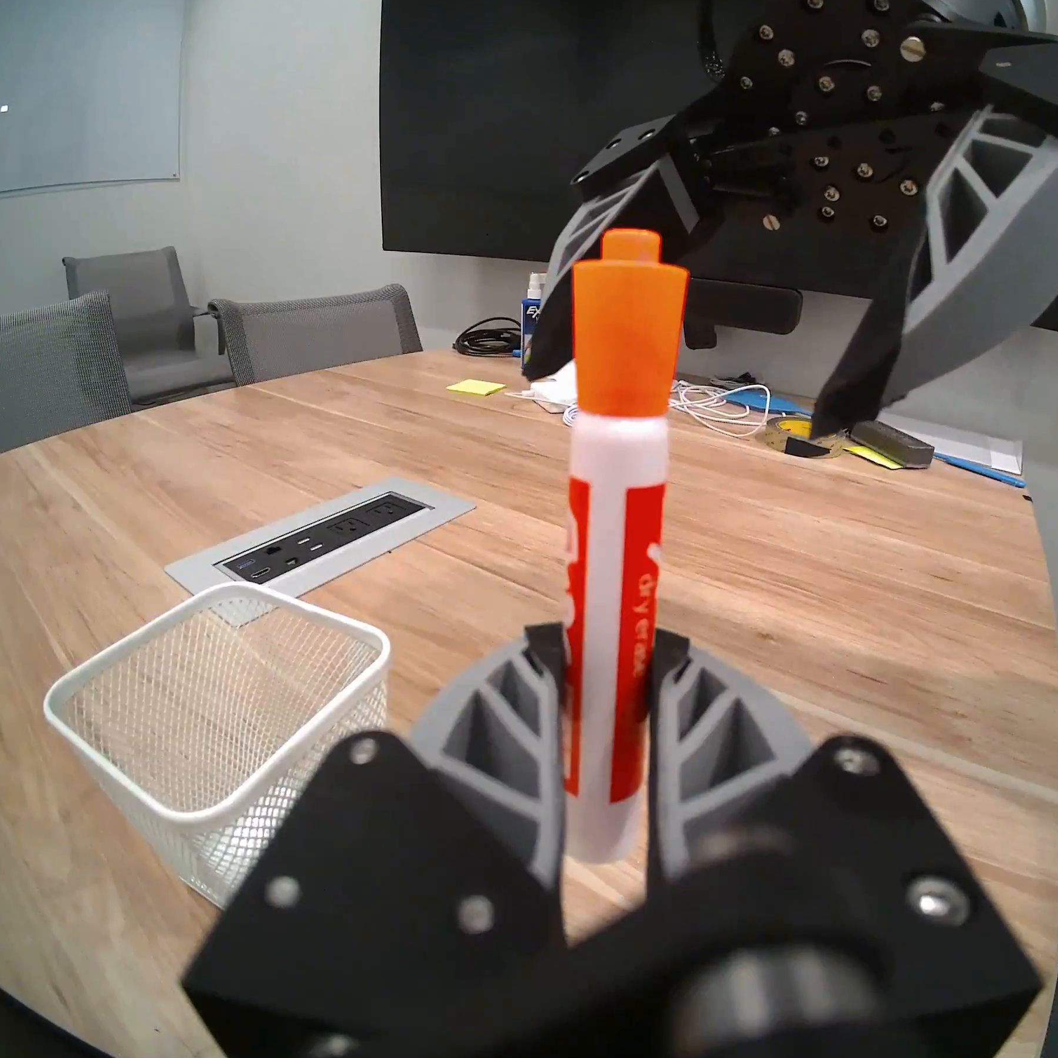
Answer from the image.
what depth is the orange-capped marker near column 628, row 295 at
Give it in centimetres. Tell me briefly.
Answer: The camera is separated from the orange-capped marker near column 628, row 295 by 8 cm.
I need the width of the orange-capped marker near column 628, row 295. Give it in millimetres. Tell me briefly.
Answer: The real width of the orange-capped marker near column 628, row 295 is roughly 17 mm.
